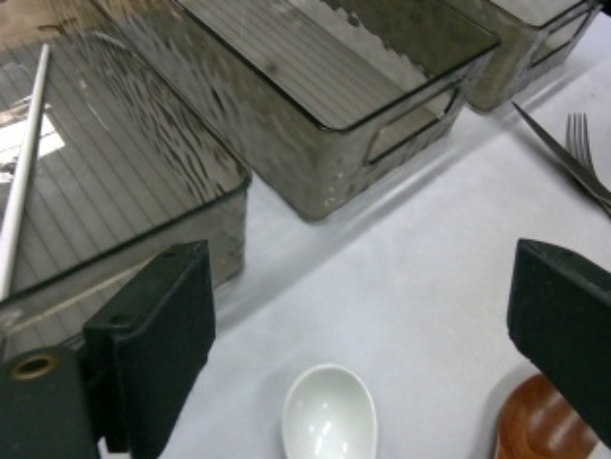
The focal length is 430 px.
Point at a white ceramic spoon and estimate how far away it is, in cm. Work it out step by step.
Location: (329, 420)
Opposite edges: (282, 416), (376, 416)
Span in the image = 376 - 282 = 94 px
True span ≈ 4.2 cm
Depth = focal length · true span / span in the image = 430 · 4.2 / 94 = 19.2 cm
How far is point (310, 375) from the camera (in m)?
0.189
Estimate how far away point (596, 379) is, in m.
0.075
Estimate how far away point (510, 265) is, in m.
0.267
